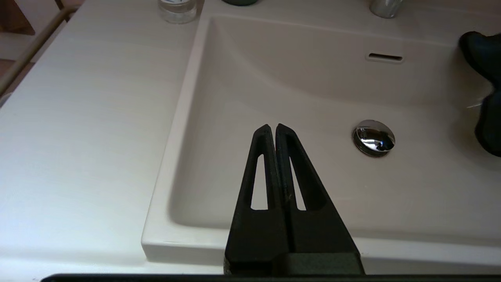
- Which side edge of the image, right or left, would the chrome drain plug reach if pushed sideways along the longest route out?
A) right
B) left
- B
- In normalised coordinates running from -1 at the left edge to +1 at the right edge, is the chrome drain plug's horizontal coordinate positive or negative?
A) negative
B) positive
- B
